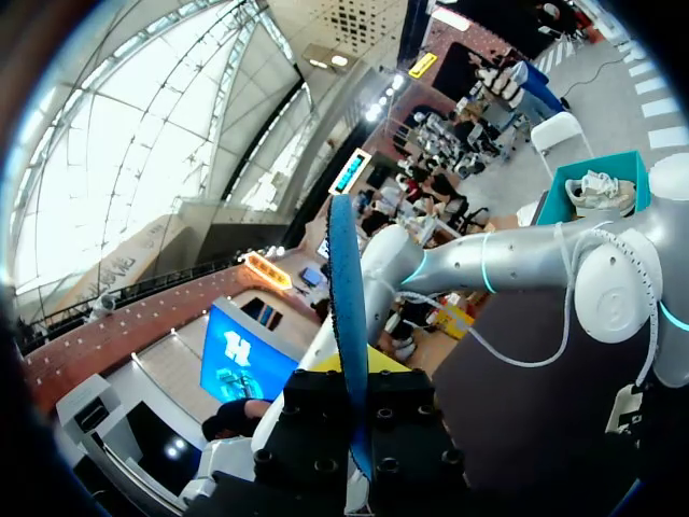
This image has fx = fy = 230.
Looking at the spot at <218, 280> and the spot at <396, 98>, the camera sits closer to the spot at <218, 280>.
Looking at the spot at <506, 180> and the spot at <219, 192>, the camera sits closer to the spot at <506, 180>.
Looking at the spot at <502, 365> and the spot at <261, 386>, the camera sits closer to the spot at <502, 365>.
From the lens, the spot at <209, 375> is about 1.3 m away.
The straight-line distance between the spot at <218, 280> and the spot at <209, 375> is 3.0 m.
